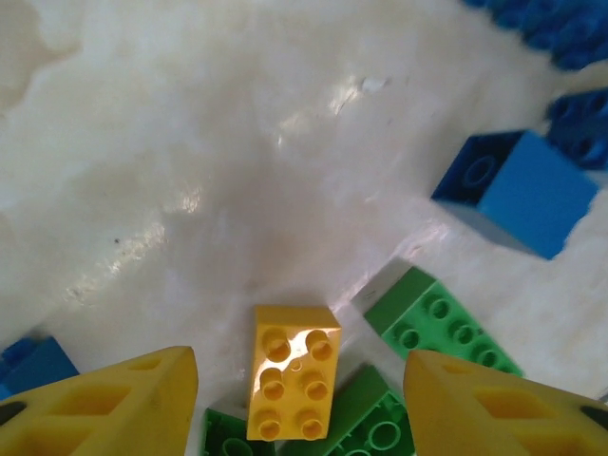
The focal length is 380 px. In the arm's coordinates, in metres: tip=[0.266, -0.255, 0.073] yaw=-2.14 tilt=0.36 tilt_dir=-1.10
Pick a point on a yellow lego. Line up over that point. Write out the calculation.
Yellow lego: at (296, 347)
Spot straight below the gripper: (272, 294)
Offset right in the picture: about 0.006 m
Offset up in the picture: about -0.014 m
Picture right, in the arm's axes = (cos(yaw), sin(yaw)) = (cos(-2.14), sin(-2.14)) = (-0.539, -0.842)
Picture up, in the arm's axes = (-sin(yaw), cos(yaw)) = (0.842, -0.539)
Move = offset right * picture right + offset up * picture up = 0.006 * (-0.539, -0.842) + (-0.014) * (0.842, -0.539) = (-0.015, 0.002) m
New position = tip + move = (0.266, -0.255) + (-0.015, 0.002) = (0.251, -0.253) m
Distance to move = sqrt((-0.015)^2 + 0.002^2) = 0.015 m
Already lined up (within 0.02 m)? 0.015 < 0.02, so yes
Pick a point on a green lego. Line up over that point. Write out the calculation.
Green lego: at (416, 315)
Spot straight below the gripper: (272, 294)
Offset right in the picture: about 0.054 m
Offset up in the picture: about -0.006 m
Picture right, in the arm's axes = (cos(yaw), sin(yaw)) = (cos(-2.14), sin(-2.14)) = (-0.539, -0.842)
Picture up, in the arm's axes = (-sin(yaw), cos(yaw)) = (0.842, -0.539)
Move = offset right * picture right + offset up * picture up = 0.054 * (-0.539, -0.842) + (-0.006) * (0.842, -0.539) = (-0.034, -0.042) m
New position = tip + move = (0.266, -0.255) + (-0.034, -0.042) = (0.232, -0.297) m
Distance to move = sqrt((-0.034)^2 + (-0.042)^2) = 0.054 m
Already lined up (within 0.02 m)? 0.054 >= 0.02, so no
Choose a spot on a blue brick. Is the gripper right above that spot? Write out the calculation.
Blue brick: at (509, 185)
Spot straight below the gripper: (272, 294)
Offset right in the picture: about 0.077 m
Offset up in the picture: about 0.045 m
Picture right, in the arm's axes = (cos(yaw), sin(yaw)) = (cos(-2.14), sin(-2.14)) = (-0.539, -0.842)
Picture up, in the arm's axes = (-sin(yaw), cos(yaw)) = (0.842, -0.539)
Move = offset right * picture right + offset up * picture up = 0.077 * (-0.539, -0.842) + 0.045 * (0.842, -0.539) = (-0.004, -0.089) m
New position = tip + move = (0.266, -0.255) + (-0.004, -0.089) = (0.262, -0.344) m
Distance to move = sqrt((-0.004)^2 + (-0.089)^2) = 0.089 m
Lined up (within 0.02 m)? 0.089 >= 0.02, so no
